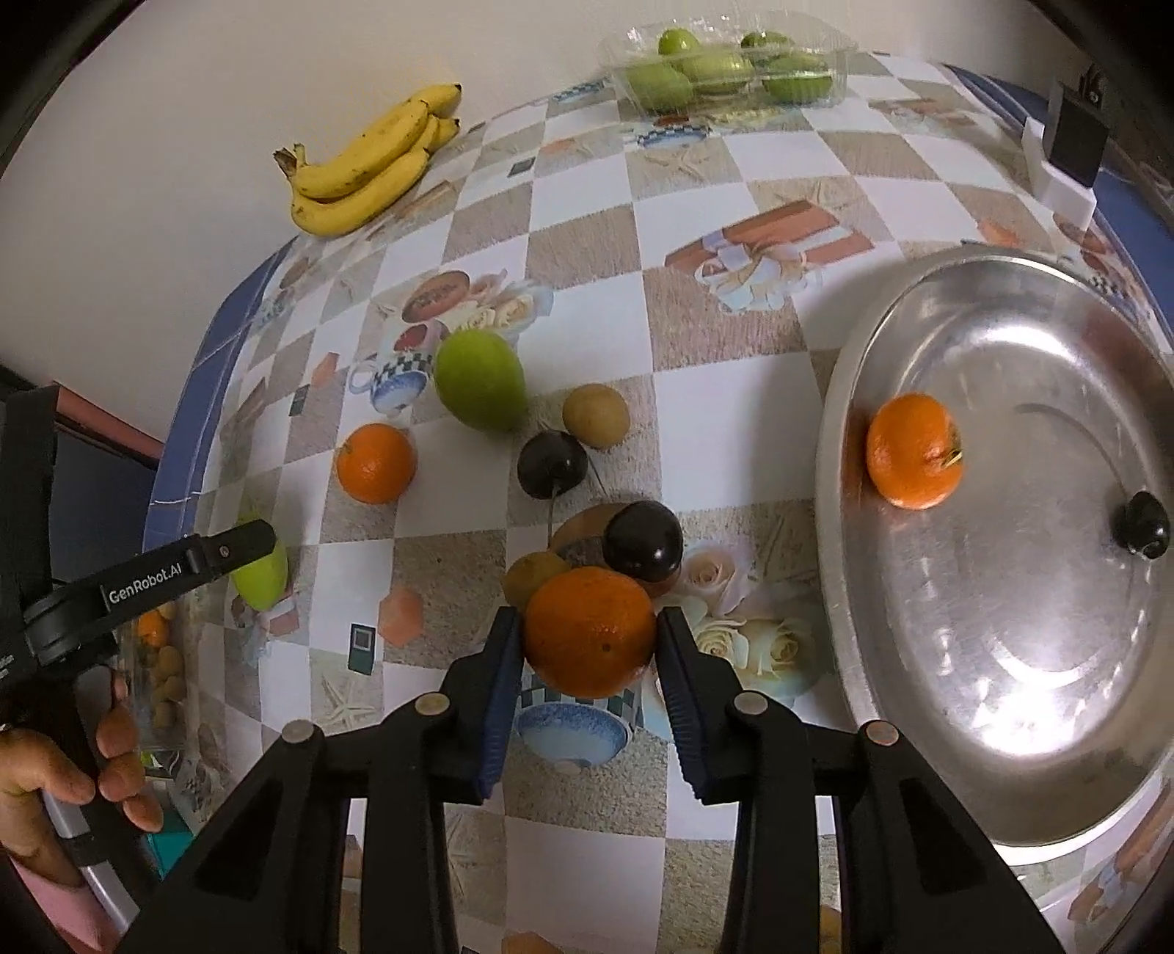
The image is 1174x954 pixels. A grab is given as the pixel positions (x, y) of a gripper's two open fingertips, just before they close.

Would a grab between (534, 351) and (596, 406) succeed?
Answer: No

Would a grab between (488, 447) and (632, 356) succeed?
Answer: No

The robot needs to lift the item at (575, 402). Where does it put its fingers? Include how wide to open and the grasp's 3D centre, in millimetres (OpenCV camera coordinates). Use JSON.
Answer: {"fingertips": [[545, 416], [618, 487]], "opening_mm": 46, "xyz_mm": [-2, -22, 175]}

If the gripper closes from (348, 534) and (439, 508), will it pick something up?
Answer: No

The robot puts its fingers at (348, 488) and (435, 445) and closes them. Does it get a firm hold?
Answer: Yes

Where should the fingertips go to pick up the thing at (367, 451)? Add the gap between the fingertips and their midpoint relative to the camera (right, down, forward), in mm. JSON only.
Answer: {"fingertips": [[364, 526], [414, 415]], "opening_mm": 61, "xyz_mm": [-98, -17, 208]}

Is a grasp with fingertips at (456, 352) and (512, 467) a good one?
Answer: Yes

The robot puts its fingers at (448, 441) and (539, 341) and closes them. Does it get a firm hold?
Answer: Yes

